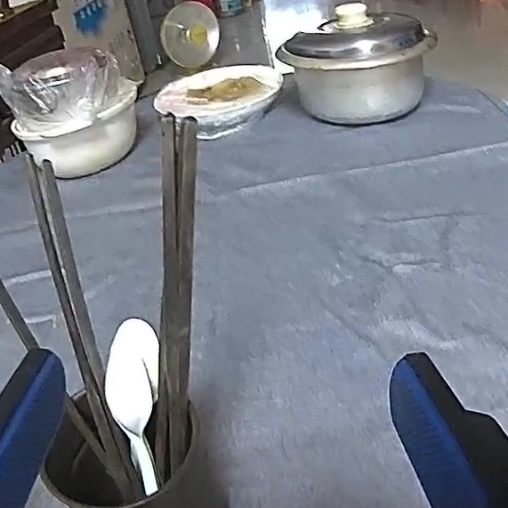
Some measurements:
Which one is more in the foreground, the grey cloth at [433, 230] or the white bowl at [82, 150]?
The grey cloth

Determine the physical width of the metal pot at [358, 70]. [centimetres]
Around 19.5 centimeters

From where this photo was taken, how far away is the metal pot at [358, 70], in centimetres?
Around 63.5 centimeters

